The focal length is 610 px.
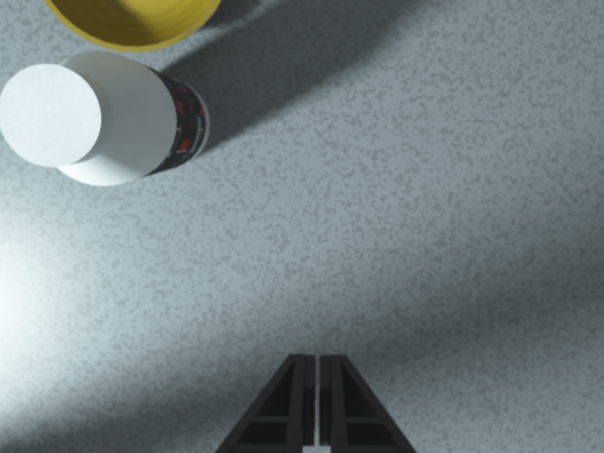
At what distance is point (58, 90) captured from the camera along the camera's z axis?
0.18 meters

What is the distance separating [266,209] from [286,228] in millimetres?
16

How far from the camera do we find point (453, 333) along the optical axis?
359 mm

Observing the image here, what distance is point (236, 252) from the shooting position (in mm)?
350

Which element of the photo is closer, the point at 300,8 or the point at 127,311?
the point at 300,8

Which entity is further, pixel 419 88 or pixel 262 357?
pixel 262 357

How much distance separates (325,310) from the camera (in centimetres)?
35.6

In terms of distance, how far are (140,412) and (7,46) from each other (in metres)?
0.22

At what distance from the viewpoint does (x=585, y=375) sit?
0.36 m

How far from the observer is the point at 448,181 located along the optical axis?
0.34 m

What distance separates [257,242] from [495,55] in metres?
0.17

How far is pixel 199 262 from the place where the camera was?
35.1 cm

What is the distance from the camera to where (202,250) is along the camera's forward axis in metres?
0.35

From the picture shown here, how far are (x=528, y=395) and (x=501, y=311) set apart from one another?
0.185 ft

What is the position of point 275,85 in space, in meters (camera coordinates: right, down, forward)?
(-0.015, -0.078, 0.336)

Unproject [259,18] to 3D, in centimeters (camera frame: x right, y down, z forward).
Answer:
(-2.3, -11.3, 33.1)
